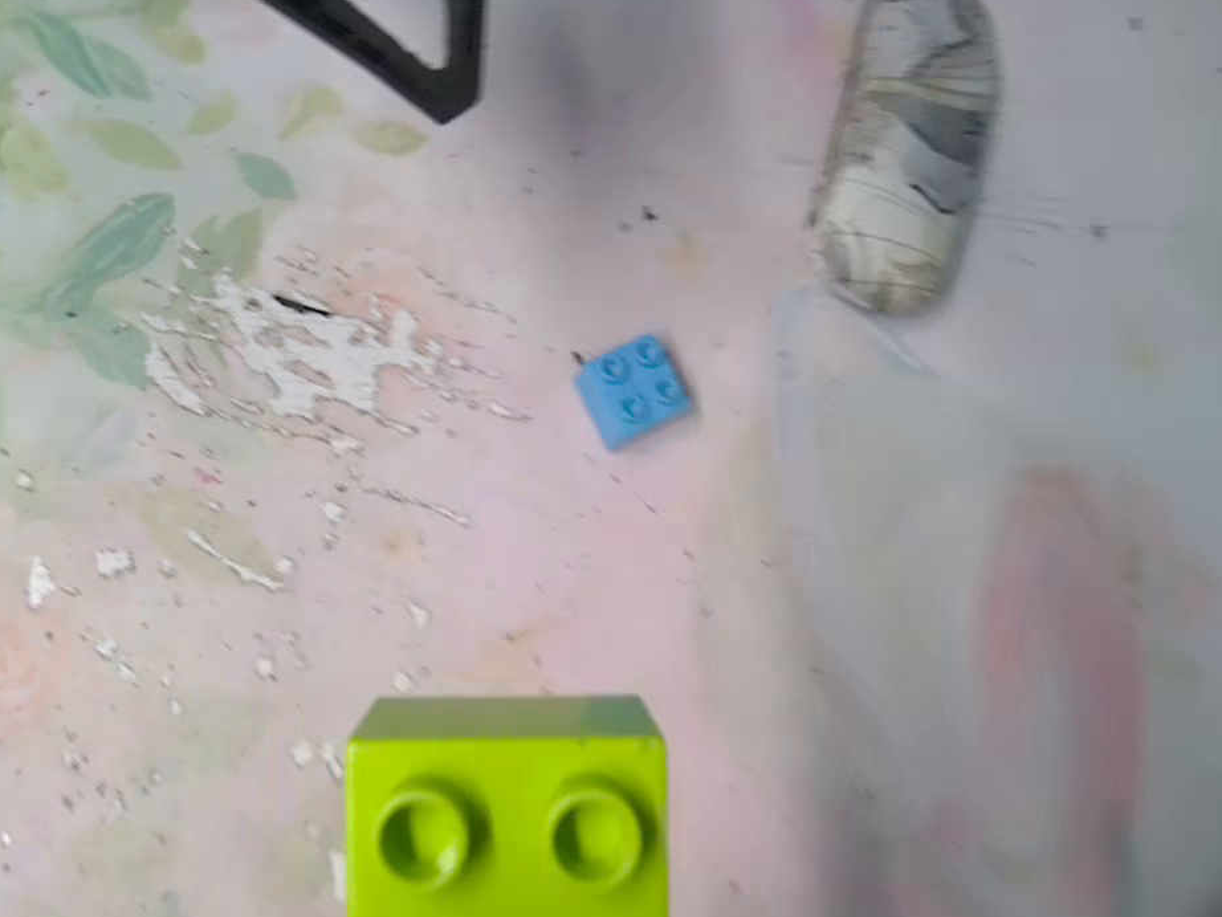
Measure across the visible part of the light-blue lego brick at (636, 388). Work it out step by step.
Real size ≈ 3.8 cm
Endpoints: (589, 412), (675, 369)
Size in pixels = √((675 − 589)² + (412 − 369)²) = 96 px
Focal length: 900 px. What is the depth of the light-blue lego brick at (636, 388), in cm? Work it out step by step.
Distance from the camera = focal length × real size ÷ size in pixels = 900 × 3.8 ÷ 96 = 35.6 cm
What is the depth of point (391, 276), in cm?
35.9
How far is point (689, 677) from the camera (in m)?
0.34
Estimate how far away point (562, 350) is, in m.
0.36
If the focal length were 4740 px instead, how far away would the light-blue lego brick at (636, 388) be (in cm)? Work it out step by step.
Distance from the camera = focal length × real size ÷ size in pixels = 4740 × 3.8 ÷ 96 = 187.6 cm
